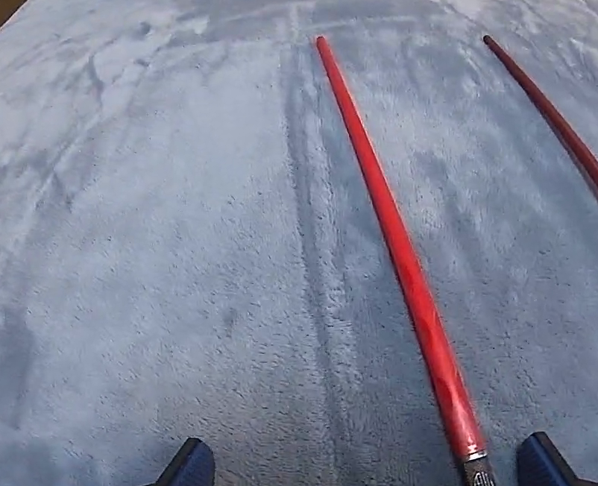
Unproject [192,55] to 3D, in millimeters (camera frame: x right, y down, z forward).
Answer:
(-58, -100, 224)

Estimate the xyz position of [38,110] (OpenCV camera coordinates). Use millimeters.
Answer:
(-147, -79, 222)

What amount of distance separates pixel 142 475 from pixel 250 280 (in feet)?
0.22

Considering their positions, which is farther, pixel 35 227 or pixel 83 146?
pixel 83 146

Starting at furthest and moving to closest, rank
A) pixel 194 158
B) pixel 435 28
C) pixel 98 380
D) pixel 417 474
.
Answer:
pixel 435 28 > pixel 194 158 > pixel 98 380 > pixel 417 474

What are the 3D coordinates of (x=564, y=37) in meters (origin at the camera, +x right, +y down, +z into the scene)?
(0.145, -0.126, 0.214)

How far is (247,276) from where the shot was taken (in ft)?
0.47

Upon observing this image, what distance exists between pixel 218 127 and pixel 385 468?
5.66 inches

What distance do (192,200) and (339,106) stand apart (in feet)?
0.23

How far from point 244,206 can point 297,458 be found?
0.281 ft

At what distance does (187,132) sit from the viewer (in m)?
0.19

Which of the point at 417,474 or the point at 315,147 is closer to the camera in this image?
the point at 417,474

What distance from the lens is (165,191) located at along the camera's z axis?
0.550ft

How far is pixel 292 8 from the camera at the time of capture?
244mm

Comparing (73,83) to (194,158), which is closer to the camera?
(194,158)

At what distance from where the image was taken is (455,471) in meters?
0.10

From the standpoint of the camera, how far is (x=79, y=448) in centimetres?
11.5

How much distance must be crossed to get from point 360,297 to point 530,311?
2.04 inches

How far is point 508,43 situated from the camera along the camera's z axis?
209 mm

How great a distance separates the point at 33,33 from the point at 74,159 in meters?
0.21

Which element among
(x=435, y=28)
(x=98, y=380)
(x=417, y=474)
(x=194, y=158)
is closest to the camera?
(x=417, y=474)

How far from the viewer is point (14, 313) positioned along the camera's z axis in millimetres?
146

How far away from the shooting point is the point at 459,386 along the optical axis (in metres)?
0.11
